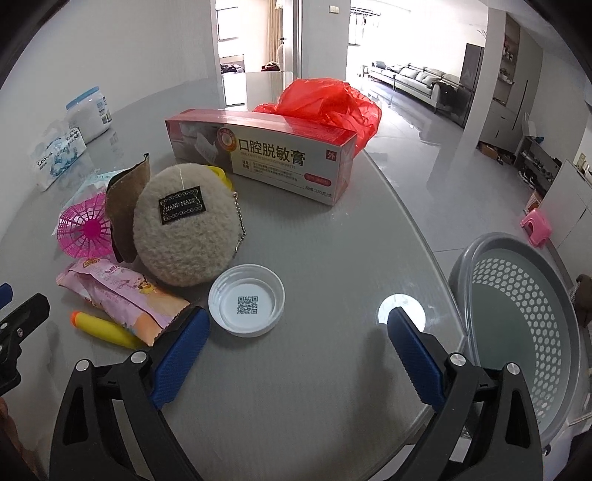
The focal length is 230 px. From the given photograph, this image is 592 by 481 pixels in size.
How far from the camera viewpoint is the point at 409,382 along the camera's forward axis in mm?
97

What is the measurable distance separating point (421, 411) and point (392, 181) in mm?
1660

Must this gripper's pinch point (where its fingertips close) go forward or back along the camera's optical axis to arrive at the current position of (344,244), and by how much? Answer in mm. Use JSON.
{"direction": "forward", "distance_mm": 25}

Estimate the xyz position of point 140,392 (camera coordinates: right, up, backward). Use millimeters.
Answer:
(-48, -43, -47)

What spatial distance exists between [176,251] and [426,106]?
503.9cm

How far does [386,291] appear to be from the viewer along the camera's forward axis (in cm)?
13.2

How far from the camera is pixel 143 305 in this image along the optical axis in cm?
9.7

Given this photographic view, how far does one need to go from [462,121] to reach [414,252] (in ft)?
14.096

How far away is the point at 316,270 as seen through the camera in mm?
142

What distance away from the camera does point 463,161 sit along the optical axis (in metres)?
1.894

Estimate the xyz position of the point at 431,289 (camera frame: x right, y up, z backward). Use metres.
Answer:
(0.090, -0.025, -0.132)

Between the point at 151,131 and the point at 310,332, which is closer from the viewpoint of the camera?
the point at 310,332

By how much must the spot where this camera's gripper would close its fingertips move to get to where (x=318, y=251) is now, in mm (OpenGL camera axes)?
(13, 37, -21)

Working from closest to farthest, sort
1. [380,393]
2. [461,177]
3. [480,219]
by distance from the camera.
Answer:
1. [380,393]
2. [480,219]
3. [461,177]

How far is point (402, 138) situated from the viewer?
6.741 ft

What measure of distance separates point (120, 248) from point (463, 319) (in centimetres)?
25.1

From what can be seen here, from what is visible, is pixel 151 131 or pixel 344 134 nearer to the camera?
pixel 344 134

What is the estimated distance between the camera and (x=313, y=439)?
8.2 centimetres

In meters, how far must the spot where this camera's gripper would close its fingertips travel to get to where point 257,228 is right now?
0.070

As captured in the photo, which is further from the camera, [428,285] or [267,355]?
[428,285]

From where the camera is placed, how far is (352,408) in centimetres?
9.1

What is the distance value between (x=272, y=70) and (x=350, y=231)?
406.6cm

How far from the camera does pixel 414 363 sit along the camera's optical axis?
0.251 ft

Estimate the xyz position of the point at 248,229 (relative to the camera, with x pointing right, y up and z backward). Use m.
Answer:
(-0.036, 0.017, -0.162)

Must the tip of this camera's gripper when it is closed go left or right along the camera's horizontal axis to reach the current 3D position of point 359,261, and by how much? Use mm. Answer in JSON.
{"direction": "right", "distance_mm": 40}

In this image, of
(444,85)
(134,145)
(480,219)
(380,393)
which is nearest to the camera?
(380,393)

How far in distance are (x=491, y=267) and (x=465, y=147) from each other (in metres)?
3.170
